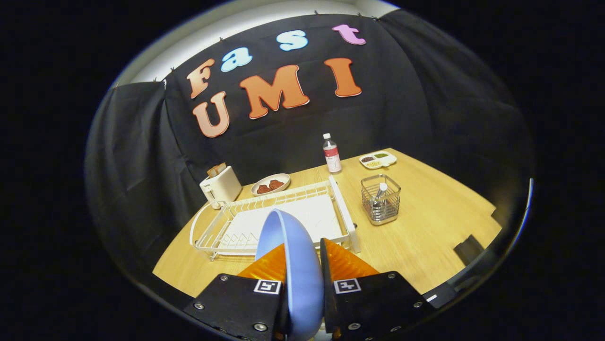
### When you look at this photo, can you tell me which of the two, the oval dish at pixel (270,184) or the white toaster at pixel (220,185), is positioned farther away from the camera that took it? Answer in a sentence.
The oval dish lies farther out.

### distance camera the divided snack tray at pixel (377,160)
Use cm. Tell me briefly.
68 cm from the camera.

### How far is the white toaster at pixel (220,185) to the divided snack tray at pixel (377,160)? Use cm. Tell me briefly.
Around 73 cm.

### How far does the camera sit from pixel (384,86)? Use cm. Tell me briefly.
Close to 67 cm.

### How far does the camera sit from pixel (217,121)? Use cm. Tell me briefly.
Around 79 cm.

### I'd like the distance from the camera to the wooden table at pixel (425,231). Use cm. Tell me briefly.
Close to 24 cm.

